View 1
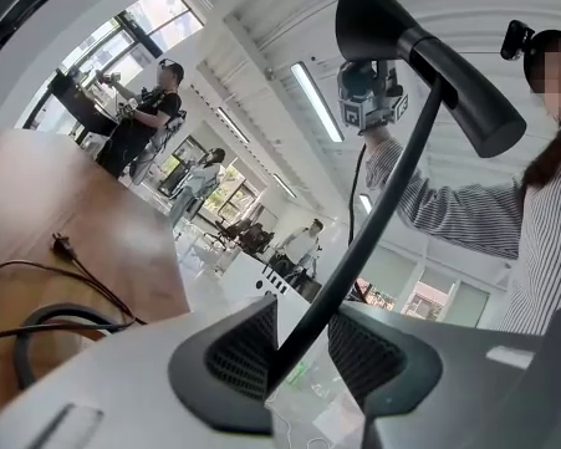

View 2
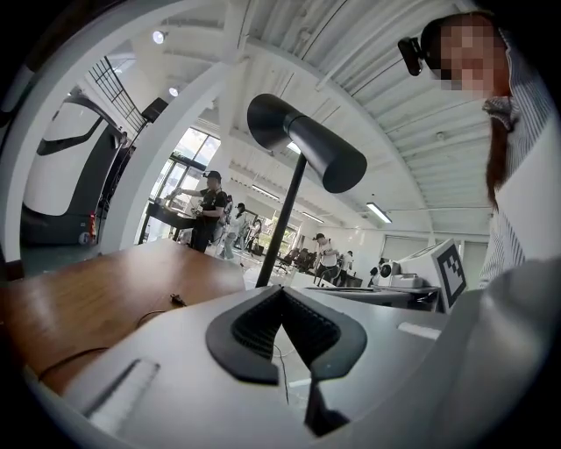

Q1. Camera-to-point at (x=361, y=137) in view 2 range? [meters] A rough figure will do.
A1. 1.7 m

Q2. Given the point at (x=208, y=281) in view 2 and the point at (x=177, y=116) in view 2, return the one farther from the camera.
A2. the point at (x=177, y=116) in view 2

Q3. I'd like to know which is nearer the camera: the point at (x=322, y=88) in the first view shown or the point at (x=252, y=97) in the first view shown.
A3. the point at (x=322, y=88) in the first view shown

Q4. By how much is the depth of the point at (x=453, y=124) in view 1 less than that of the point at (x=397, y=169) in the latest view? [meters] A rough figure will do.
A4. 0.6 m

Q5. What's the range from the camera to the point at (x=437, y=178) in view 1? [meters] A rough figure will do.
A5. 2.0 m

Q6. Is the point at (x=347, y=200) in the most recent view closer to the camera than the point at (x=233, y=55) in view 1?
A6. no

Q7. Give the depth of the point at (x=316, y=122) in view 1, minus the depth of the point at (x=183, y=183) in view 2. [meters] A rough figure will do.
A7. -2.4 m

